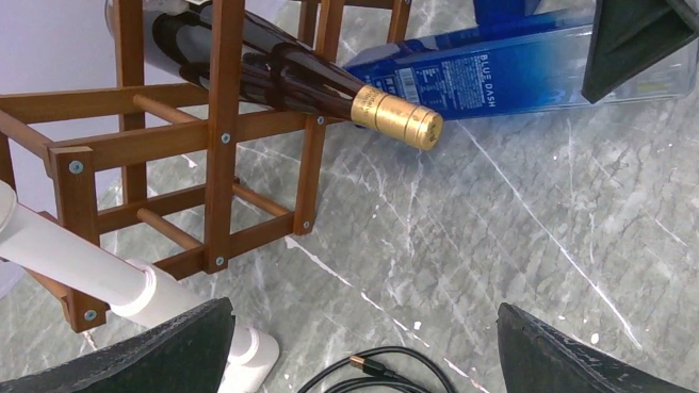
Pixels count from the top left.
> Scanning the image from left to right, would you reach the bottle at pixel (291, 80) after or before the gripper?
before
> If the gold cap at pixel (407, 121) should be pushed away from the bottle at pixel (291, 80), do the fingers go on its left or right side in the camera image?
left
